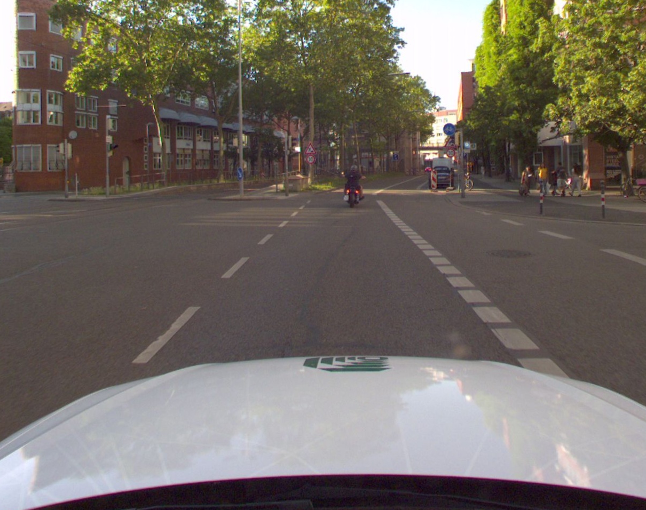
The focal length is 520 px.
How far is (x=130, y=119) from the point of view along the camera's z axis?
5730 cm

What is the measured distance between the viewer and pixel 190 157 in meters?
71.2

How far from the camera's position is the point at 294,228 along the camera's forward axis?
12738 millimetres

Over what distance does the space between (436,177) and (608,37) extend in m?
12.5

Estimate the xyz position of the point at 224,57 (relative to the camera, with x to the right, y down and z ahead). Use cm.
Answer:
(-823, -1610, 4113)

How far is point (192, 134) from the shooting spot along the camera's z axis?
7133 centimetres

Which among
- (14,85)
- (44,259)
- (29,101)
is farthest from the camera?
(29,101)

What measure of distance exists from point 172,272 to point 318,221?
7535 millimetres

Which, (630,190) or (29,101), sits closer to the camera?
(630,190)

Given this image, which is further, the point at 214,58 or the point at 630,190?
the point at 214,58

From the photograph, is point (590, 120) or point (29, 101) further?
point (29, 101)

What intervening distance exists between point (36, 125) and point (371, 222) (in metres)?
42.6

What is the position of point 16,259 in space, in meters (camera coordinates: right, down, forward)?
(-5.09, 0.02, 8.91)

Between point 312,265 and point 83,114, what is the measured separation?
49952 millimetres

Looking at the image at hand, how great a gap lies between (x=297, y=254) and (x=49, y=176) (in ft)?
149

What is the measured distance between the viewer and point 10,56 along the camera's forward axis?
4483 cm

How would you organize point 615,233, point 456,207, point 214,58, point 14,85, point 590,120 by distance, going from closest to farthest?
point 615,233, point 456,207, point 590,120, point 214,58, point 14,85

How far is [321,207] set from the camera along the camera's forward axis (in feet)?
62.7

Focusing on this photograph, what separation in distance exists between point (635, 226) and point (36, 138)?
47800 millimetres

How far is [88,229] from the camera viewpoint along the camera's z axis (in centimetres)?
1296

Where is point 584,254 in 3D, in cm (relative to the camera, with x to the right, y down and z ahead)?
(412, -2, 816)

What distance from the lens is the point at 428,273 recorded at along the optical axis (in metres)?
7.04

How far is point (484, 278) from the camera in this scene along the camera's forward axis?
6773 mm
